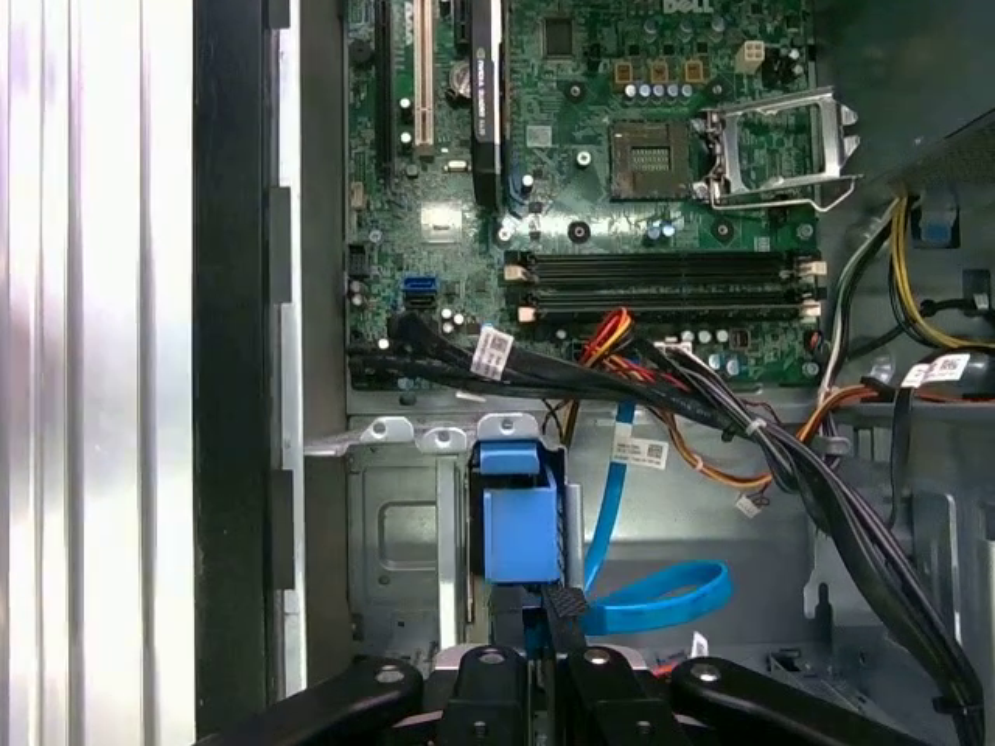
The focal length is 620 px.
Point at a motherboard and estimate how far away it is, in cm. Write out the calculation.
Location: (537, 190)
Edge pixels: (349, 193), (804, 193)
Size in pixels = 804 - 349 = 455 px
True size ≈ 23.2 cm
Distance from the camera = focal length × true size / size in pixels = 620 × 23.2 / 455 = 31.6 cm
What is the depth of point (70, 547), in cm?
33.2
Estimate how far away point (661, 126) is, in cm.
32.1
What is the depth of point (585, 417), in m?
0.327
